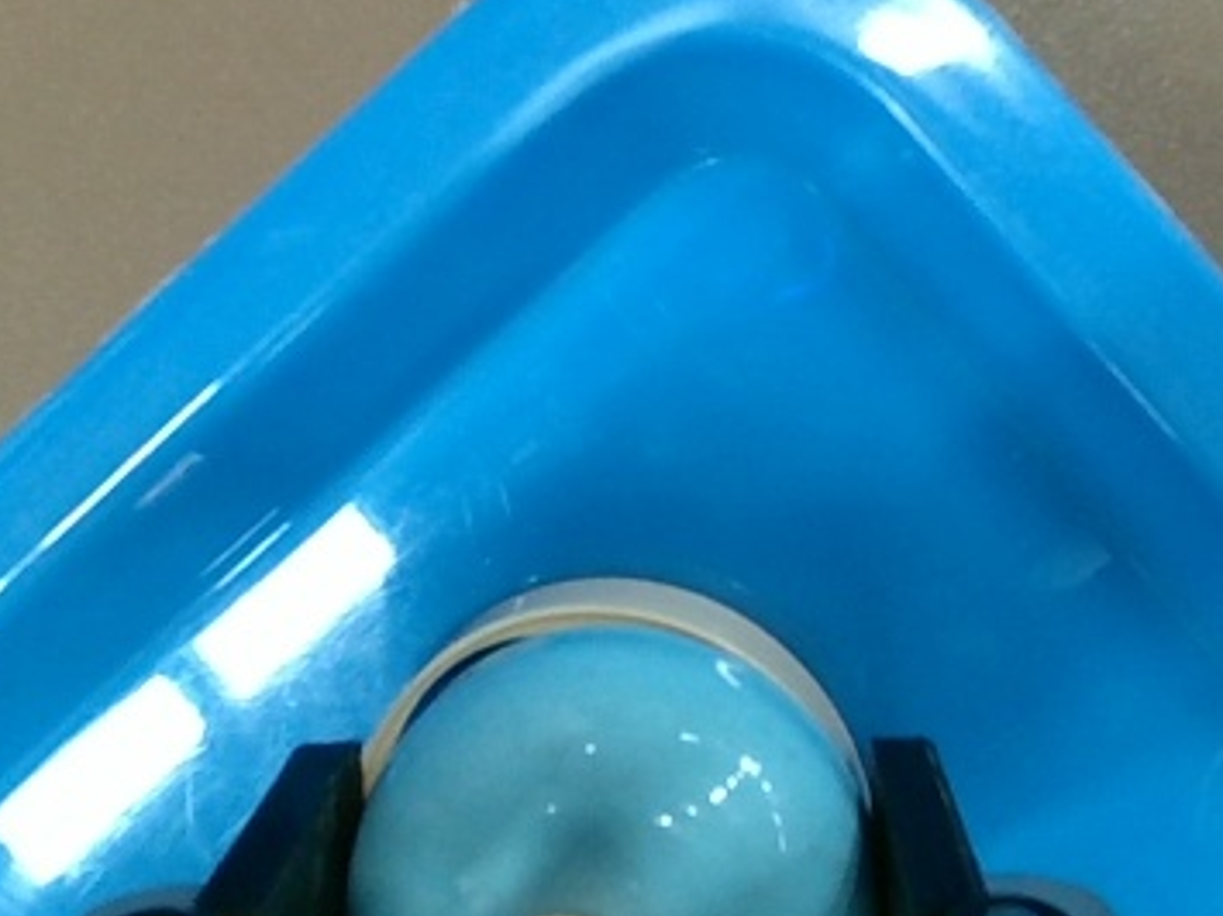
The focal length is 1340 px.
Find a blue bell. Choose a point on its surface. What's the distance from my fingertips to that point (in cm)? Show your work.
Where the fingertips would meet: at (611, 797), depth ~ 16.4 cm
Blue bell: at (608, 828), depth ~ 12.8 cm
Forward = object depth - fingertip depth = 12.8 - 16.4 = -3.6 cm
Right of the fingertips ~ 0.2 cm
Down from the fingertips ~ -1.0 cm
Straight-line distance = sqrt(forward**2 + right**2 + down**2) = sqrt((-3.6)**2 + 0.2**2 + (-1.0)**2) = 3.7 cm
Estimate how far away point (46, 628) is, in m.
0.148
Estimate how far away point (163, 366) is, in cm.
13.4
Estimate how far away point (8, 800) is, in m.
0.172
